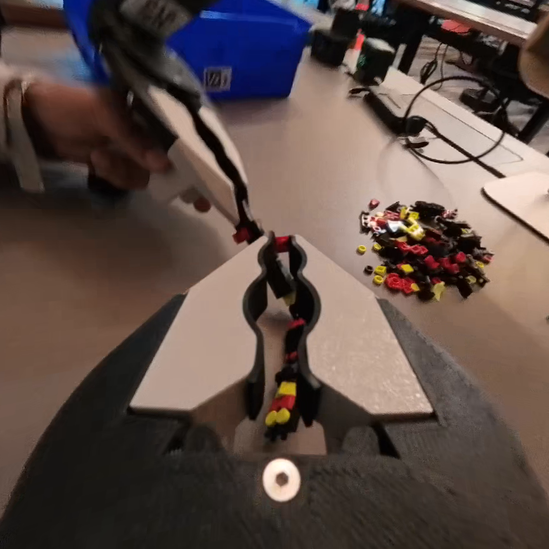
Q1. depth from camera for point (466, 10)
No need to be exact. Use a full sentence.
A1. In this image, the depth of point (466, 10) is roughly 166 cm.

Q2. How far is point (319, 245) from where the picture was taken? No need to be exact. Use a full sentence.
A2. The camera sees point (319, 245) at a depth of 29 cm.

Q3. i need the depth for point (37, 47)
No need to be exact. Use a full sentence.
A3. The picture puts point (37, 47) at a depth of 48 cm.

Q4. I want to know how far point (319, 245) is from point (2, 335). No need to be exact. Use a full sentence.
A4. Measured point to point, point (319, 245) and point (2, 335) are 24 cm apart.

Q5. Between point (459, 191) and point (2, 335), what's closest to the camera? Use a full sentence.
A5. Checking point (459, 191) against point (2, 335), the one with less depth is point (2, 335).

